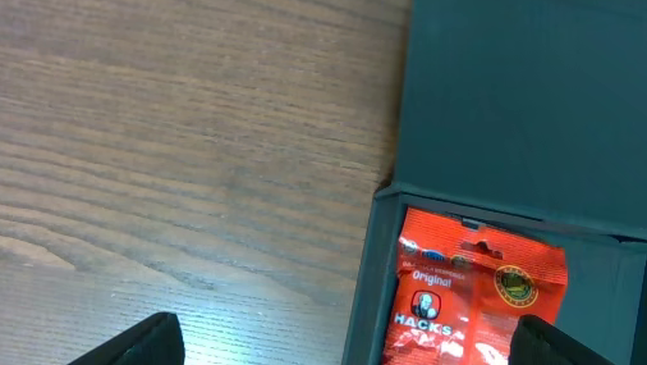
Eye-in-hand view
The 3D distance between the spot at (331, 35) and the spot at (347, 341) comes to 21 cm.
The spot at (356, 31) has a depth from the camera of 30 cm.
In the real scene, the spot at (356, 31) and the spot at (501, 65) are separated by 10 cm, point to point.
The camera sees the spot at (262, 235) at a depth of 29 cm.
The distance between the lens and the spot at (643, 173) is 22 cm.
By my estimate, the spot at (347, 341) is 28 cm from the camera.
